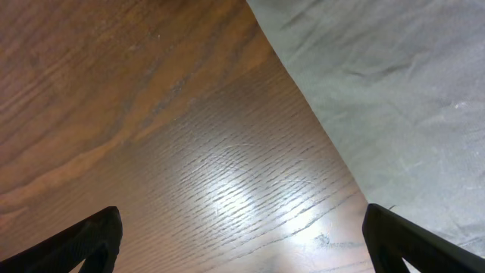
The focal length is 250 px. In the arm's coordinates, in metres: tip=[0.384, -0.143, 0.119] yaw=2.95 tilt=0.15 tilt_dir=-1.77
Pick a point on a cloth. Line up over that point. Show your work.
Cloth: pixel (383, 57)
Spot straight below the gripper: (240, 135)
Offset right in the picture ≈ 0.113 m
Offset up in the picture ≈ 0.066 m
Picture right, in the arm's axes = (cos(yaw), sin(yaw)) = (cos(2.95), sin(2.95)) = (-0.982, 0.190)
Picture up, in the arm's axes = (-sin(yaw), cos(yaw)) = (-0.190, -0.982)
Move = offset right × picture right + offset up × picture up = 0.113 × (-0.982, 0.190) + 0.066 × (-0.190, -0.982) = (-0.124, -0.043) m
Goal = tip + move = (0.384, -0.143) + (-0.124, -0.043) = (0.260, -0.186) m
Distance to move = √((-0.124)² + (-0.043)²) = 0.131 m
Lined up already (within 0.02 m)? 0.131 ≥ 0.02, so no
